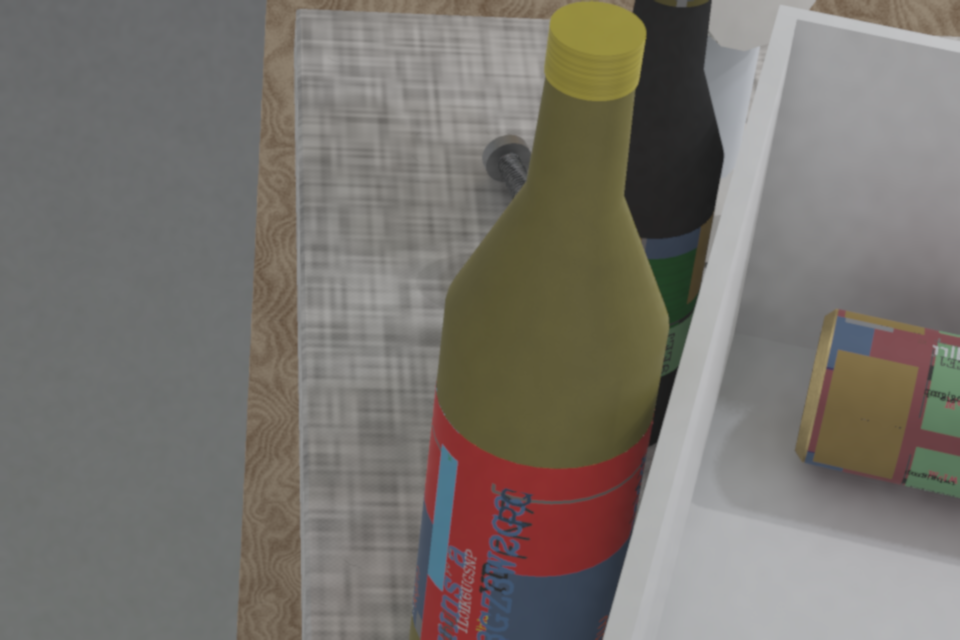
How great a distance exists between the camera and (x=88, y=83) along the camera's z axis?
2.590 meters

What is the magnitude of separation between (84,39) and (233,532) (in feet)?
2.341

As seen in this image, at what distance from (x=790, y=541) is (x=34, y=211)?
1462mm

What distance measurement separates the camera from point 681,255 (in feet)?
3.460

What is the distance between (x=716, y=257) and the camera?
0.948 m

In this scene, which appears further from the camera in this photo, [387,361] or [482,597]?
[387,361]

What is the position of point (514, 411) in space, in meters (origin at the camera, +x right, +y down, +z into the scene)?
(0.011, 0.030, 0.871)

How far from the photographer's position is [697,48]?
1.009 m

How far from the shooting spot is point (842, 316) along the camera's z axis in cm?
109.2

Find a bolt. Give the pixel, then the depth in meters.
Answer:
[508,161], 1.242 meters

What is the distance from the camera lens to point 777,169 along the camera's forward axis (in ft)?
3.681

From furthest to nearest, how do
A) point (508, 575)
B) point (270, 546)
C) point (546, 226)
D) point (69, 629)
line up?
point (69, 629)
point (270, 546)
point (508, 575)
point (546, 226)

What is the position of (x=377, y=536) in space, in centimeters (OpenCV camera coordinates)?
(-4.1, 8.7, 106.5)

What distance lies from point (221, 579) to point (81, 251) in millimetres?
430

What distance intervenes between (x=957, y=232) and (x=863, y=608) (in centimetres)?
17.3

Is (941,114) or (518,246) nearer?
(518,246)

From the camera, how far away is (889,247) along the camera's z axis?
1.133 meters

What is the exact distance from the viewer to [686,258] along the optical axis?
3.470 ft
